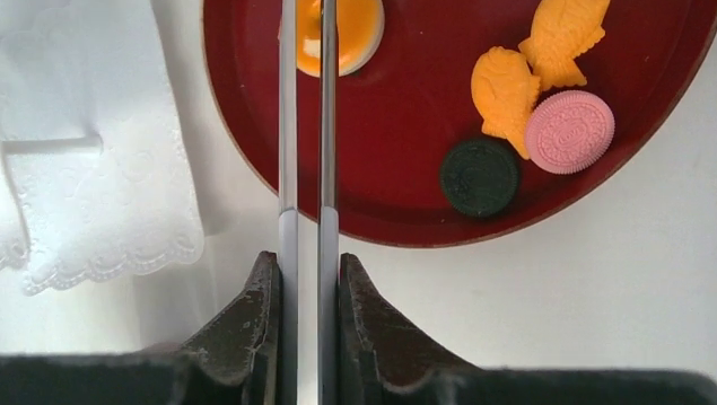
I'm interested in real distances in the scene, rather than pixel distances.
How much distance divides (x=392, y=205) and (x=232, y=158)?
0.13 m

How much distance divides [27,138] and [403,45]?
380 mm

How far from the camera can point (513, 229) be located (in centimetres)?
27.9

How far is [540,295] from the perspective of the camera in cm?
29.7

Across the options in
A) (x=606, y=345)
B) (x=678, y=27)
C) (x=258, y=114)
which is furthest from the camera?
(x=258, y=114)

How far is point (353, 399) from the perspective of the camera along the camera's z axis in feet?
0.24

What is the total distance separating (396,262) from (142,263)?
0.22 metres

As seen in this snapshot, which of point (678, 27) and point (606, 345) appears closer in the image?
point (678, 27)

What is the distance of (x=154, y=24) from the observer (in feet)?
1.23

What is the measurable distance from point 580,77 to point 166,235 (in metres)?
0.32

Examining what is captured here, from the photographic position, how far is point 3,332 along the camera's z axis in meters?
0.51

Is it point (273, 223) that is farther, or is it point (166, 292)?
point (166, 292)

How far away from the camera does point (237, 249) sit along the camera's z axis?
0.38 metres

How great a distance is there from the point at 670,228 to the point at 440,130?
134 millimetres

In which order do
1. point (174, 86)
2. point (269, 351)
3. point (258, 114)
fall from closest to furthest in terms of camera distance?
point (269, 351)
point (258, 114)
point (174, 86)

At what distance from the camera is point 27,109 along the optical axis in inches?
17.54

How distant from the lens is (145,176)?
0.40 meters

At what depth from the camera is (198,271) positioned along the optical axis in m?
0.40

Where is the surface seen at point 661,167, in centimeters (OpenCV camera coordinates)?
(15.9, -1.8, 26.9)

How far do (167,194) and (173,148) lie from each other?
4.0cm

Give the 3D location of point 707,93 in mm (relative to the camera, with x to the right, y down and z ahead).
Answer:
(175, -55, 258)

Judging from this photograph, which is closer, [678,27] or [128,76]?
[678,27]

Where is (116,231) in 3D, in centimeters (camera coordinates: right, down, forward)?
(-21.8, 2.6, 42.1)
